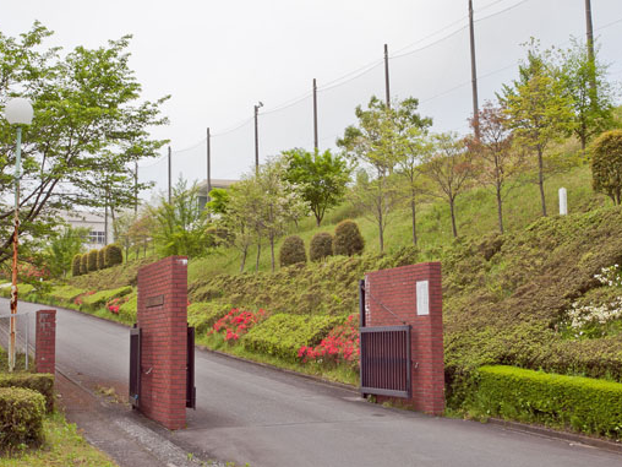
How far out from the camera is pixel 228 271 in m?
27.5

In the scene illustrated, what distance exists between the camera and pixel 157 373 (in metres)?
9.29

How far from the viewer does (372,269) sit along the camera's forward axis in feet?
57.7

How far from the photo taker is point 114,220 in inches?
1450

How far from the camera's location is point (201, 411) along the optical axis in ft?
33.0

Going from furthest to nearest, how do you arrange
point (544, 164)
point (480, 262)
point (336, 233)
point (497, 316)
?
point (336, 233), point (544, 164), point (480, 262), point (497, 316)

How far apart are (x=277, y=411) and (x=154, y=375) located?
6.20 ft

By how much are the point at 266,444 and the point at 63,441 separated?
2.24 meters

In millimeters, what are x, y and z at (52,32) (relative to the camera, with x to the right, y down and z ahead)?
(-4999, -3876, 12752)

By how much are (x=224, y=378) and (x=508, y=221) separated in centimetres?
852

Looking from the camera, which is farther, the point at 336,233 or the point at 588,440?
the point at 336,233

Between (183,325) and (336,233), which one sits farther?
(336,233)

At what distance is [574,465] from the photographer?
21.2 ft

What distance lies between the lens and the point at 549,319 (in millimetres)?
10097

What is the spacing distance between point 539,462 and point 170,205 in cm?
2163

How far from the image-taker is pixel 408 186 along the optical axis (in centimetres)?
1836

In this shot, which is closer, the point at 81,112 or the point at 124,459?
the point at 124,459

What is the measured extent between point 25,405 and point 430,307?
5581mm

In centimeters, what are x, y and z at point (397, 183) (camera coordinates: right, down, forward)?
(247, -144, 1905)

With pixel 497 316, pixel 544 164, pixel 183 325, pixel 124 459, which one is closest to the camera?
pixel 124 459

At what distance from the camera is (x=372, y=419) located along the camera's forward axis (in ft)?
30.3

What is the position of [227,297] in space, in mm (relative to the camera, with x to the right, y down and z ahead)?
(-2885, 2187, 22877)

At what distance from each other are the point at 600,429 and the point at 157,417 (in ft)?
18.4
